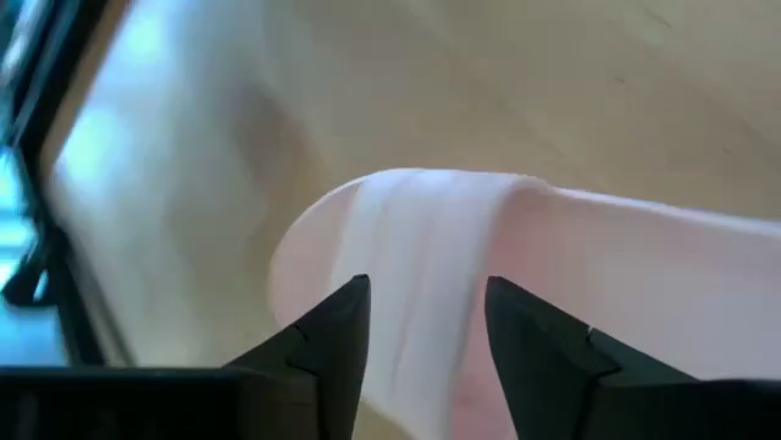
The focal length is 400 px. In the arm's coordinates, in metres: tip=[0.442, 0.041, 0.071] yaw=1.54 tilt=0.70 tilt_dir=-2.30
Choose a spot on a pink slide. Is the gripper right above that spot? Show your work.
Pink slide: at (660, 270)
Where the gripper would land: (514, 278)
Error right in the image ≈ 0.056 m
Error up in the image ≈ 0.005 m
Image right, in the arm's axes = (cos(yaw), sin(yaw)) = (cos(1.54), sin(1.54)) = (0.031, 1.000)
Image up, in the arm's axes = (-sin(yaw), cos(yaw)) = (-1.000, 0.031)
Move = error right * image right + error up * image up = 0.056 * (0.031, 1.000) + 0.005 * (-1.000, 0.031) = (-0.003, 0.056) m
Goal = tip + move = (0.442, 0.041) + (-0.003, 0.056) = (0.439, 0.097) m
Distance to move = sqrt((-0.003)^2 + 0.056^2) = 0.056 m
Lined up (within 0.02 m)? 0.056 >= 0.02, so no
